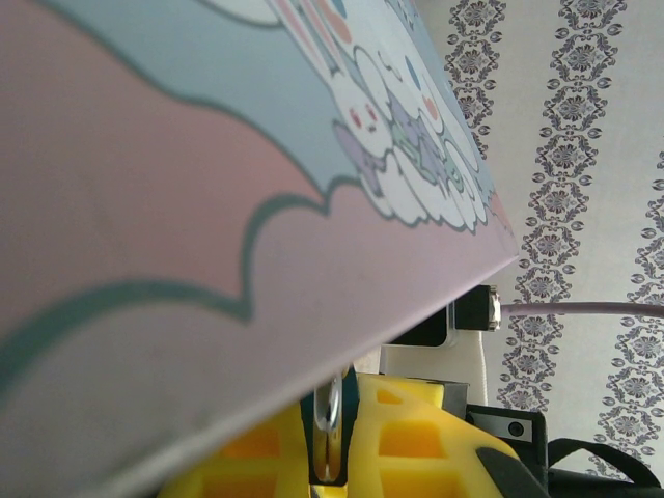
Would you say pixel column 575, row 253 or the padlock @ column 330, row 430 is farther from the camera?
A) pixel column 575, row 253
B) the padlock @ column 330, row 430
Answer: A
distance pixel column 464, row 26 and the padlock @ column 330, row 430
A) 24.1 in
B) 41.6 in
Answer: A
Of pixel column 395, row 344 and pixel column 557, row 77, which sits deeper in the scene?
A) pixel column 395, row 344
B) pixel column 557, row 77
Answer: B
